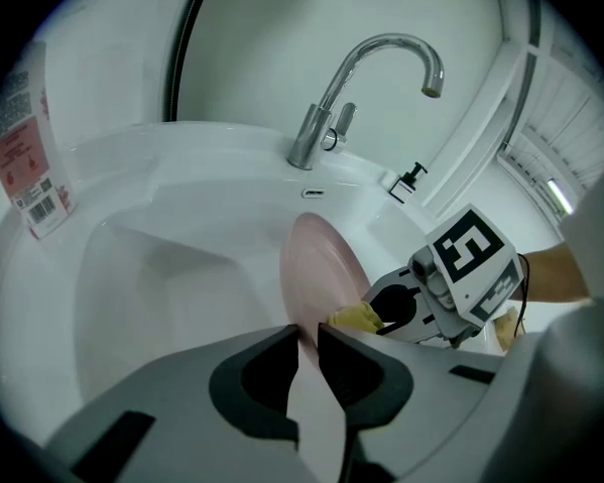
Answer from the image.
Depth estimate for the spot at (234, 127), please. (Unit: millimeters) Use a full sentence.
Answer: The spot at (234, 127) is at a depth of 196 mm.
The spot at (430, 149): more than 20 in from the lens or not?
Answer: yes
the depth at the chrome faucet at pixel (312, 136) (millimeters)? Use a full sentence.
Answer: From the lens, the chrome faucet at pixel (312, 136) is about 223 mm away.
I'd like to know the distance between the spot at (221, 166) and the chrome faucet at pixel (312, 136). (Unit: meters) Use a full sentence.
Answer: The distance from the spot at (221, 166) to the chrome faucet at pixel (312, 136) is 0.149 m.
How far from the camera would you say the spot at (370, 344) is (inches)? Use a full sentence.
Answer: From the viewpoint of this photo, the spot at (370, 344) is 2.6 in away.
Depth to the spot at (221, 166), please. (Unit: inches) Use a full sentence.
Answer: Along the camera's viewing axis, the spot at (221, 166) is 7.0 in out.
